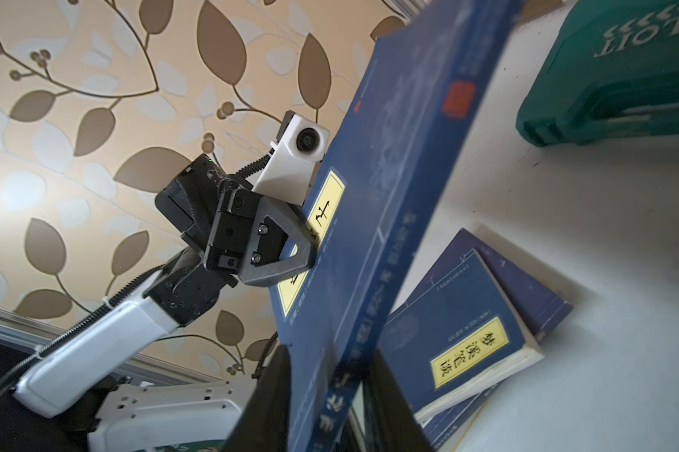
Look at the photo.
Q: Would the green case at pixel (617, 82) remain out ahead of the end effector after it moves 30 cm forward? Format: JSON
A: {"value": false}
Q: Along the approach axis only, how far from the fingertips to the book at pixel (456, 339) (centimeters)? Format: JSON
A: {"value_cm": 13.6}
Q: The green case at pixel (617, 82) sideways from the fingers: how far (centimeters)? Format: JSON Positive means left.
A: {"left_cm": -28.5}
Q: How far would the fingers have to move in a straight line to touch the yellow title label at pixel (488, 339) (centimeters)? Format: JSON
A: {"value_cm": 23.6}
